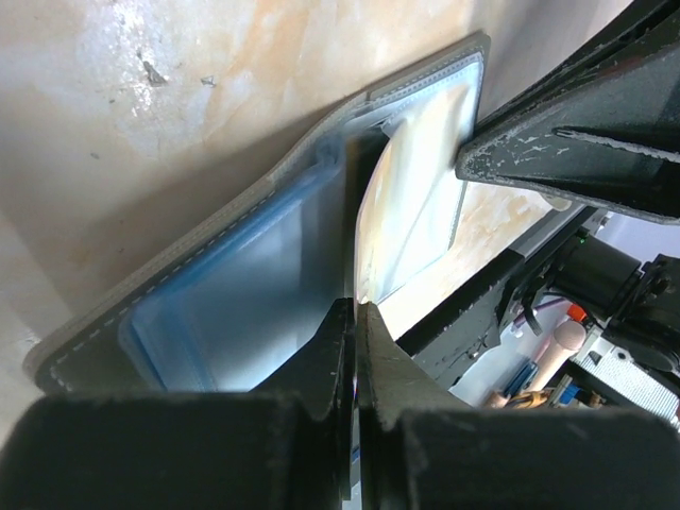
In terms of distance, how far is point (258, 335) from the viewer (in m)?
0.141

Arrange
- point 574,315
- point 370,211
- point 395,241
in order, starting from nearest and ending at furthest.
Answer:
point 370,211
point 395,241
point 574,315

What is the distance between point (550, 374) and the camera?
79.9cm

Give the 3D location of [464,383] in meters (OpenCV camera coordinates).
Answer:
(0.126, 0.129, 0.458)

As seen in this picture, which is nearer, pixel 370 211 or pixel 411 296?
pixel 370 211

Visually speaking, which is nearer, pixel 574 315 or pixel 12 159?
pixel 12 159

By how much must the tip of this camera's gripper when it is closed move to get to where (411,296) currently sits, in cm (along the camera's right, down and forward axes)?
(3.3, 0.2, 8.8)

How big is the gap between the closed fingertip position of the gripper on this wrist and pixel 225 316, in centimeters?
4.2

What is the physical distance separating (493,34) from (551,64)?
6.4 centimetres

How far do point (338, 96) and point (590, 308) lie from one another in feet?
1.202

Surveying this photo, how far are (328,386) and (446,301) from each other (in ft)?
0.809

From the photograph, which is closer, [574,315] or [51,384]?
[51,384]

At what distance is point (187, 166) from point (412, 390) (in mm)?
66

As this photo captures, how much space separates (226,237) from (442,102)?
0.082 meters

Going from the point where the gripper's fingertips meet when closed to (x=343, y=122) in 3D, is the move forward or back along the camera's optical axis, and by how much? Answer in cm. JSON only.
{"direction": "back", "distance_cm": 2.5}

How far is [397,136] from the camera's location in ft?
0.460

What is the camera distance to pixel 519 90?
197 millimetres

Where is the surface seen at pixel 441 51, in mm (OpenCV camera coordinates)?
(32, -64, 142)

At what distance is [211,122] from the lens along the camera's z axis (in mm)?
99

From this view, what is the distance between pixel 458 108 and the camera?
157 millimetres

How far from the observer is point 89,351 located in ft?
0.351

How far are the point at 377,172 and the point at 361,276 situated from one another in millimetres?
39

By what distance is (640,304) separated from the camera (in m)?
0.358

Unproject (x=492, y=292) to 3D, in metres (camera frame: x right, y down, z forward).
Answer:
(0.116, 0.029, 0.346)

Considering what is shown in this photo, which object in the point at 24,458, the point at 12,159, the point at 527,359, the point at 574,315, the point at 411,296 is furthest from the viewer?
the point at 574,315

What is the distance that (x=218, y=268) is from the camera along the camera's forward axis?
11.7cm

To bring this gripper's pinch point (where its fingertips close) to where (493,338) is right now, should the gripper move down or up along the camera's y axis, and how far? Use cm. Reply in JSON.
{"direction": "down", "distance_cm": 5.5}
